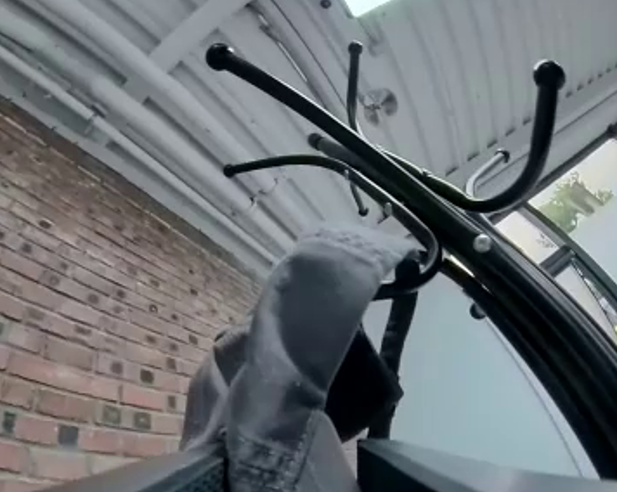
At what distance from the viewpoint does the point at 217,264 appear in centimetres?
128.1

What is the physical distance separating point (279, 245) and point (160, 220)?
0.680m

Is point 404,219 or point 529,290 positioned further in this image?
point 404,219

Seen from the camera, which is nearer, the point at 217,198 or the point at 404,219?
the point at 404,219

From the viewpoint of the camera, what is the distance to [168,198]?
4.007ft

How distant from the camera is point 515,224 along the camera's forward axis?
2133 mm

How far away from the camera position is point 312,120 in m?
0.216

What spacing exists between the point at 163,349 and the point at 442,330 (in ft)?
5.481

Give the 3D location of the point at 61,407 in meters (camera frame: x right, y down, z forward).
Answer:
(-0.470, 0.268, 0.309)

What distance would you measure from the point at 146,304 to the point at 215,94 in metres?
1.171

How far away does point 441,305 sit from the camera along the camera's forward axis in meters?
1.718

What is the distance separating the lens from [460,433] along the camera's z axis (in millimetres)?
1146

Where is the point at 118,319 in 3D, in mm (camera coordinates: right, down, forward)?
(-501, 168, 576)

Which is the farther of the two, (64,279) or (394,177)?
(64,279)

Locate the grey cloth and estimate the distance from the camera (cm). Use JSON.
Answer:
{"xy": [300, 383], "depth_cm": 7.2}

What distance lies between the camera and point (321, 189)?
75.46 inches

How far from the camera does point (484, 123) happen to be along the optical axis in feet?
6.461

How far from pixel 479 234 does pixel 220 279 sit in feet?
3.882
